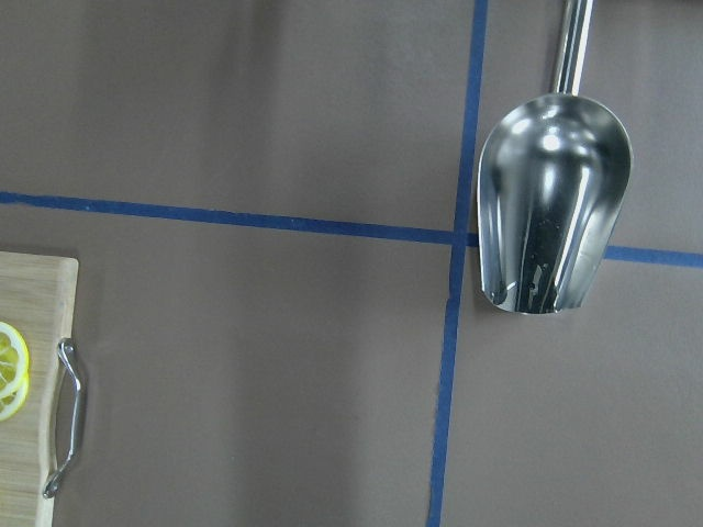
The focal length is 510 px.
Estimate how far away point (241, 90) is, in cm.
39.2
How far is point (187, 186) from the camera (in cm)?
39.2
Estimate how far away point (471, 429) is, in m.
0.367
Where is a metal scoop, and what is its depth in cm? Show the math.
Position in the image: (555, 164)
Opposite edges: (488, 138), (627, 177)
Apparent size = sqrt((627 - 488)^2 + (177 - 138)^2) = 144 px
True size: about 9.3 cm
Depth = focal length * true size / apparent size = 510 * 9.3 / 144 = 32.9 cm
